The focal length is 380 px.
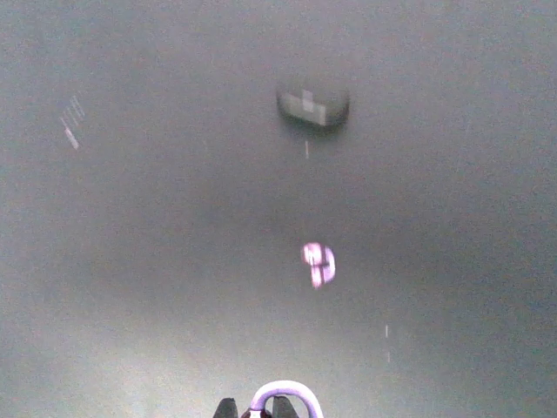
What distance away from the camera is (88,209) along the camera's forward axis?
34.8 cm

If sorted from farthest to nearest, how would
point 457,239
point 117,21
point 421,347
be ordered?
point 117,21 → point 457,239 → point 421,347

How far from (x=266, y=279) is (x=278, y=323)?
0.116 feet

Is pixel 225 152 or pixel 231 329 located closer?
pixel 231 329

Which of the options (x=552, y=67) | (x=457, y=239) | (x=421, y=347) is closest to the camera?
(x=421, y=347)

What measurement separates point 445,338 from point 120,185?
303 millimetres

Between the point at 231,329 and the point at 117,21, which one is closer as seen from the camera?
the point at 231,329

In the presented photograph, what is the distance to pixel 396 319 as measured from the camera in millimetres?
286

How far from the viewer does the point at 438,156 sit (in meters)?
0.324

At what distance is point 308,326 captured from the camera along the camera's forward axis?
291 millimetres

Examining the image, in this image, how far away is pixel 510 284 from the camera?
285 millimetres

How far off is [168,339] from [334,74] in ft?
0.921

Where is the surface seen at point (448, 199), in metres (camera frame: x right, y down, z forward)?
(0.134, -0.007, 0.310)

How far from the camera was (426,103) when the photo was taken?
341 millimetres

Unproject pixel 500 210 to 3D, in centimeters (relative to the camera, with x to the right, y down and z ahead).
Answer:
(17.0, 0.1, 30.4)

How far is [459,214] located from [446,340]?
9.6 centimetres

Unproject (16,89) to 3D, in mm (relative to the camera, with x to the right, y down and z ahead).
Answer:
(-307, -140, 413)

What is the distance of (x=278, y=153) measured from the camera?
343 mm

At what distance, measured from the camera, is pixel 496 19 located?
0.361 metres

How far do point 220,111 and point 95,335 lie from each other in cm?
23.4

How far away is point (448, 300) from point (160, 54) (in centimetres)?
36.4

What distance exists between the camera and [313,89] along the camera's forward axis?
0.344 m

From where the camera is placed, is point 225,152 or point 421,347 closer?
point 421,347
